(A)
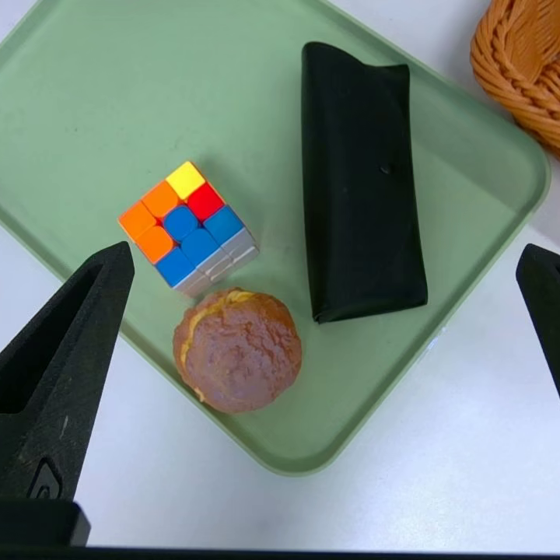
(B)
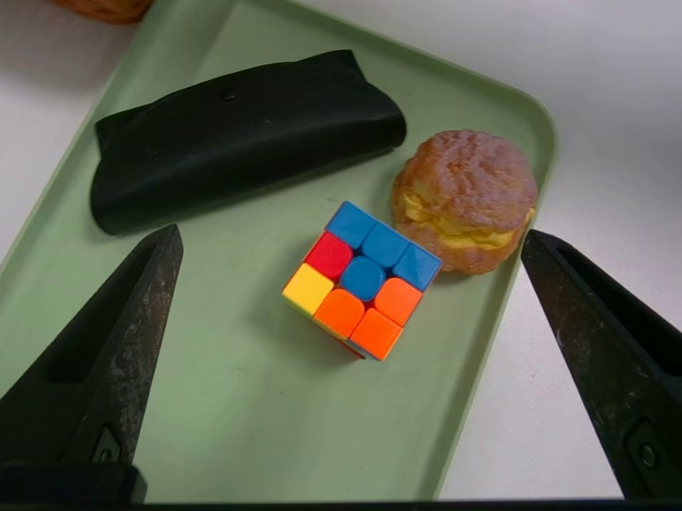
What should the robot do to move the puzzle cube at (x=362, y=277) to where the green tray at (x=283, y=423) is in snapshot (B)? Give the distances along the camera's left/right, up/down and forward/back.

left 40 mm, down 82 mm, forward 40 mm

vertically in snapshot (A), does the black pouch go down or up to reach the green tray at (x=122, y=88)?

up

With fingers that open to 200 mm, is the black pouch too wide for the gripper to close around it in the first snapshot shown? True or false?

false

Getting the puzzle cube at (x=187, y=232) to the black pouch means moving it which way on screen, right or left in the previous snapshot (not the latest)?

right

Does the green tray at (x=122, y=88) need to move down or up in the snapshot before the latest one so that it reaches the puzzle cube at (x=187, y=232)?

down

